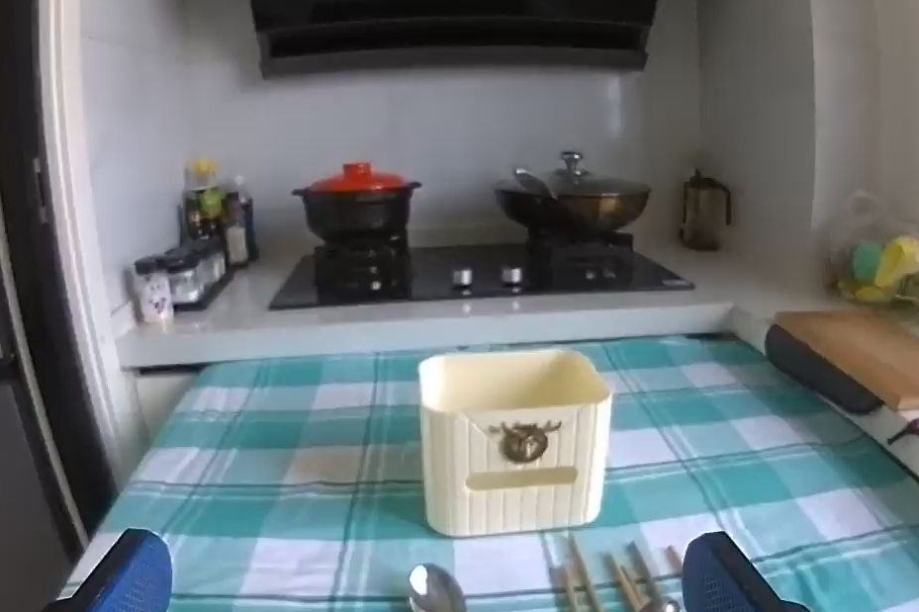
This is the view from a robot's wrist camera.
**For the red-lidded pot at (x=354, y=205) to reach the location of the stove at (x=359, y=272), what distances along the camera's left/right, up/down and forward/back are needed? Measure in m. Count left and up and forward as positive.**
[-0.007, -0.119, +0.040]

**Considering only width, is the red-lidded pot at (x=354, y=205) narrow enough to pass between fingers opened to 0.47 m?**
yes

